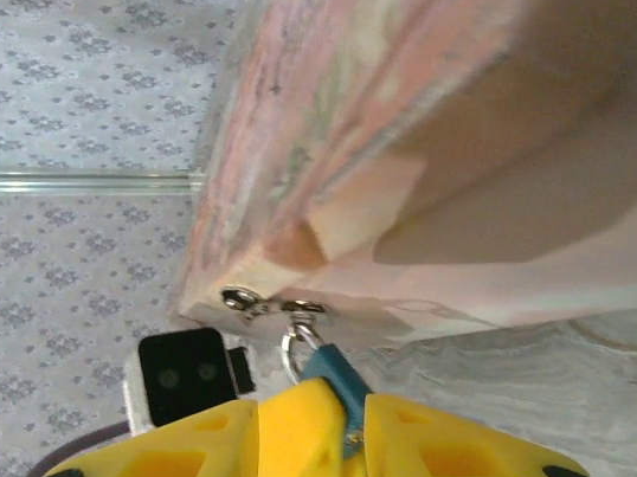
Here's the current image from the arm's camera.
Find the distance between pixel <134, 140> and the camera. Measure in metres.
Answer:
0.759
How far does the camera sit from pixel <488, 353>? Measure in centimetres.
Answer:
23.0
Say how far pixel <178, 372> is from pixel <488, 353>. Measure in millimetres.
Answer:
148
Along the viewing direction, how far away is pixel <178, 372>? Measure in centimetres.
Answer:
19.3
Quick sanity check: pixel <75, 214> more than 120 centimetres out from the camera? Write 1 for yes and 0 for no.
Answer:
0
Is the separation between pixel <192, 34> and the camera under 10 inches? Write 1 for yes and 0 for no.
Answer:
0
